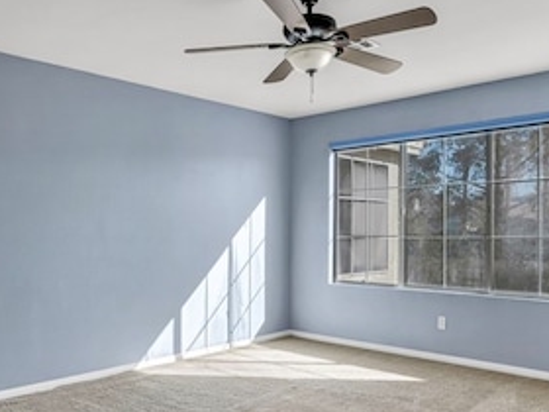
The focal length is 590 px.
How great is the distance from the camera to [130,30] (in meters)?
3.84

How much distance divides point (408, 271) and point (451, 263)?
1.57 feet

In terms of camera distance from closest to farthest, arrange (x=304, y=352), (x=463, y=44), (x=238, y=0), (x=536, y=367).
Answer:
1. (x=238, y=0)
2. (x=463, y=44)
3. (x=536, y=367)
4. (x=304, y=352)

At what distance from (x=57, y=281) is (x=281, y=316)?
2853mm

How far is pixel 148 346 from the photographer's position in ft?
17.0

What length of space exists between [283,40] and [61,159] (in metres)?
1.98

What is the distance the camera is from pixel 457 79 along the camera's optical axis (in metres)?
5.15

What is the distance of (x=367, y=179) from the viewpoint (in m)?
6.39

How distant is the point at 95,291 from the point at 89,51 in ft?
6.21

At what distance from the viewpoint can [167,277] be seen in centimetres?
539

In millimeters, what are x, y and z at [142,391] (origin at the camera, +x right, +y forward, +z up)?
(-1010, 4412, -1415)

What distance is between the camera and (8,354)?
4212 mm

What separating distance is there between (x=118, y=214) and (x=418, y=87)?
2.88 meters

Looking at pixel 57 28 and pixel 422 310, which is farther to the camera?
pixel 422 310

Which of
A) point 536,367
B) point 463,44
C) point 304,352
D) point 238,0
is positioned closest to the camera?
point 238,0

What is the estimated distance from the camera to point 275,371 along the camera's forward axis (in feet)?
16.6

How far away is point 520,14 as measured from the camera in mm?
3646

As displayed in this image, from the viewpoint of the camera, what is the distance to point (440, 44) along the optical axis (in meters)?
4.15

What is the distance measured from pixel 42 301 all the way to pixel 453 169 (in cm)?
381

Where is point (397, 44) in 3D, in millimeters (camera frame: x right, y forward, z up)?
(830, 4120, 1094)

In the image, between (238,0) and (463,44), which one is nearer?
(238,0)

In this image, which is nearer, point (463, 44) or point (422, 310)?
point (463, 44)

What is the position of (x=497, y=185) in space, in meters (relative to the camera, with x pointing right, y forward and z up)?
(1.97, 5.32, 0.17)
